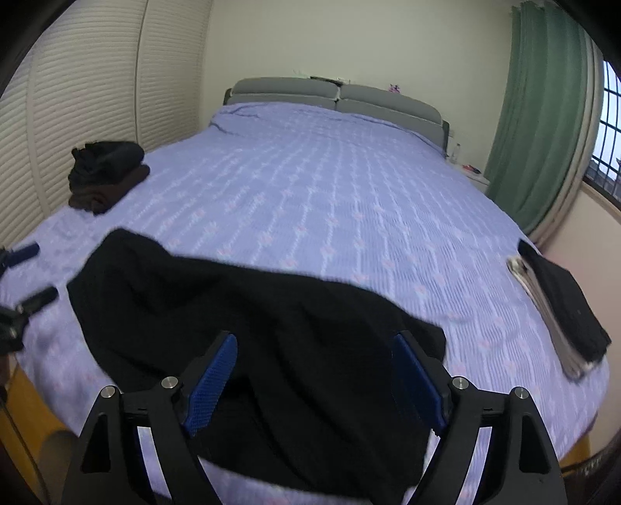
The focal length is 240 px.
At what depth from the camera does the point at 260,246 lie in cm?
36.8

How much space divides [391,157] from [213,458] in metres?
1.16

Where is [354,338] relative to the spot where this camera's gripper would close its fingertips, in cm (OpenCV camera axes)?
(4.5, 4.2, 12.5)

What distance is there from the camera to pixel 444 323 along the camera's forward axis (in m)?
0.30

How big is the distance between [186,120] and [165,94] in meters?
0.44

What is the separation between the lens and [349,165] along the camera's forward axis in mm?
737

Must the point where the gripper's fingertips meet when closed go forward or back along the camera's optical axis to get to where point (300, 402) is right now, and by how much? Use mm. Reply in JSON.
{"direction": "forward", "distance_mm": 76}

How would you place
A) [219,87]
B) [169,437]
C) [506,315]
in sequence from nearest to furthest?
1. [169,437]
2. [506,315]
3. [219,87]

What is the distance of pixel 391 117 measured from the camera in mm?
1498

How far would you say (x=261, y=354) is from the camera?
0.23 metres

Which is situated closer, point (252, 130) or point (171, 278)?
point (171, 278)

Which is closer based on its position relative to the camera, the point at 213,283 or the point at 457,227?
the point at 213,283

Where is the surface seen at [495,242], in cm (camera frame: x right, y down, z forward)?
(49.3, -6.7, 50.7)

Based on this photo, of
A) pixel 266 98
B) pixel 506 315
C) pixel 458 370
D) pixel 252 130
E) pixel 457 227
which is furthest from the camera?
pixel 266 98

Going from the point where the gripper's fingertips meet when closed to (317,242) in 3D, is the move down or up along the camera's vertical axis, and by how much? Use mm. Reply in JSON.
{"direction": "up", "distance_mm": 76}

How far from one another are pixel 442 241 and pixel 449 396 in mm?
471

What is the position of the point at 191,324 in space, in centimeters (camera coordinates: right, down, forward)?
(-14.1, 6.6, 24.3)

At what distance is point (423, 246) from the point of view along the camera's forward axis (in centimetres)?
43.7

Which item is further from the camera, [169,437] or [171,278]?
[171,278]

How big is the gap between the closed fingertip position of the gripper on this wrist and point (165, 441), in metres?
0.10

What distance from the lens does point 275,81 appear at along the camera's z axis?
151.2 cm

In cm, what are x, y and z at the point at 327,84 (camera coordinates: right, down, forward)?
(11.2, -148.9, 152.3)

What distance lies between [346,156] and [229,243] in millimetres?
650

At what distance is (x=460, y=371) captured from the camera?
25.2 centimetres

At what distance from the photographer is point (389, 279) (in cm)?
35.2

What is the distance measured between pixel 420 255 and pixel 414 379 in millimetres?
375

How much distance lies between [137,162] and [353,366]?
733 mm
